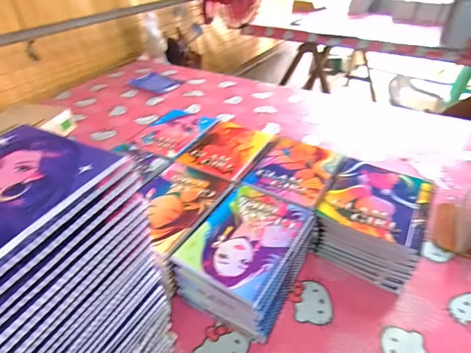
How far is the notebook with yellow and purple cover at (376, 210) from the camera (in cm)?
56.2
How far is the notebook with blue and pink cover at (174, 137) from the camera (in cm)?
78.6
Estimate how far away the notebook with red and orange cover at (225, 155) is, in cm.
71.3
